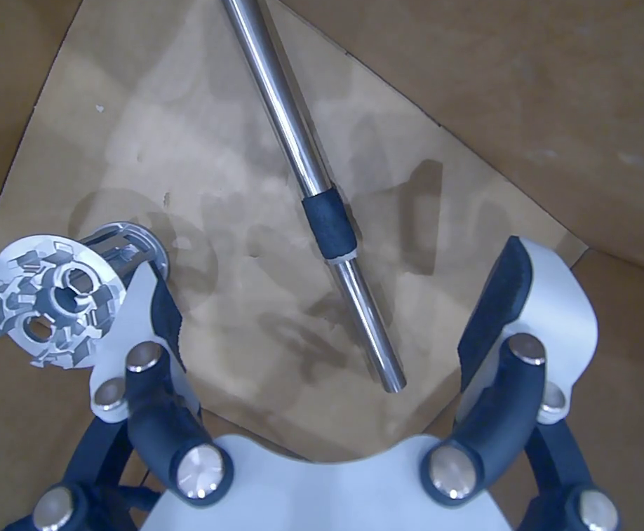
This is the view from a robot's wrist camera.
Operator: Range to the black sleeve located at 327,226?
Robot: Estimated at 16 centimetres.
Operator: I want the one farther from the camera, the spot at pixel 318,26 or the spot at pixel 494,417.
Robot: The spot at pixel 318,26, it's more distant.
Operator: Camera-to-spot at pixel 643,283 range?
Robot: Looks like 15 centimetres.
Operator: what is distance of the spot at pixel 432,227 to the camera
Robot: 18 centimetres.
